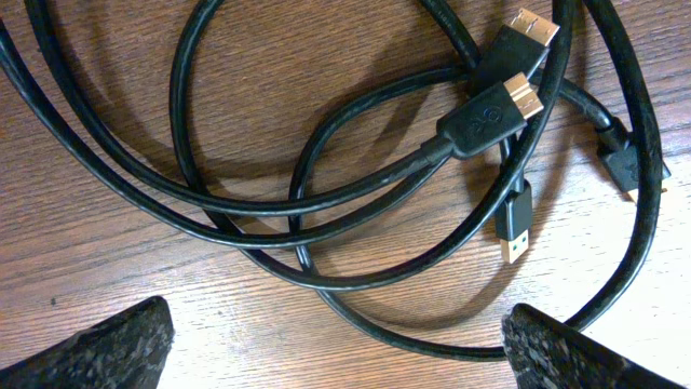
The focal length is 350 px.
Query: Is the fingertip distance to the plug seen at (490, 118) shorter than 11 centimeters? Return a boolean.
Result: True
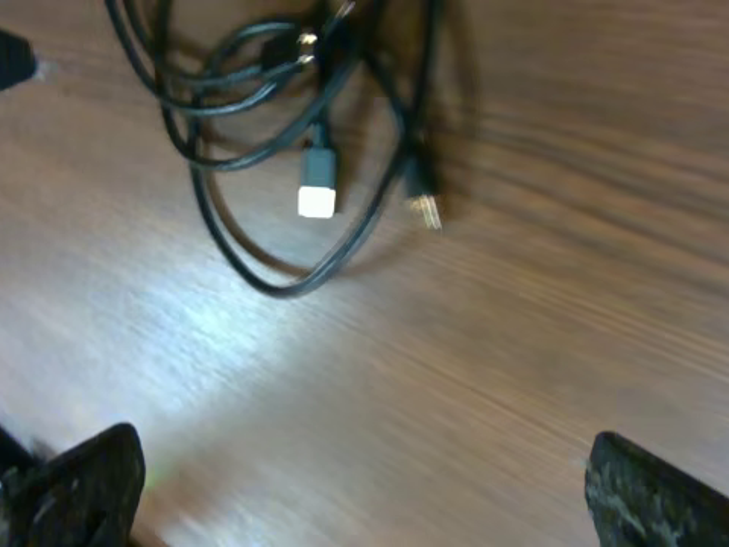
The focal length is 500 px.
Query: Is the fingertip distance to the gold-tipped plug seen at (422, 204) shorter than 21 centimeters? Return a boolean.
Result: True
